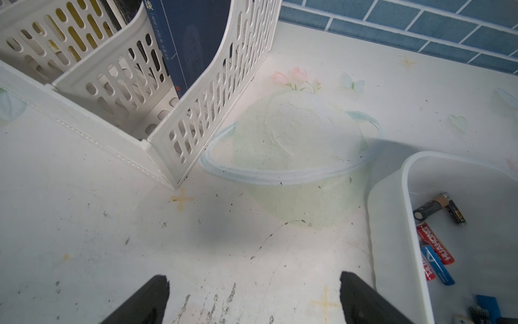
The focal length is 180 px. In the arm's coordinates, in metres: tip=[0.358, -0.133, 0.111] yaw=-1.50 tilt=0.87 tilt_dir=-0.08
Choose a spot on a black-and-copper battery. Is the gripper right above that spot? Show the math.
Black-and-copper battery: pixel (456, 215)
Going straight down, the gripper lands at: (237, 261)
Gap right in the picture ~ 0.278 m
Gap up in the picture ~ 0.048 m
Picture right, in the arm's axes = (cos(yaw), sin(yaw)) = (cos(-1.50), sin(-1.50)) = (0.071, -0.997)
Picture up, in the arm's axes = (-sin(yaw), cos(yaw)) = (0.997, 0.071)
Move = gap right * picture right + gap up * picture up = 0.278 * (0.071, -0.997) + 0.048 * (0.997, 0.071) = (0.068, -0.274) m
Goal = tip + move = (0.358, -0.133) + (0.068, -0.274) = (0.426, -0.407) m
Distance to move = sqrt(0.068**2 + (-0.274)**2) = 0.282 m
Lined up (within 0.02 m)? 0.282 >= 0.02, so no
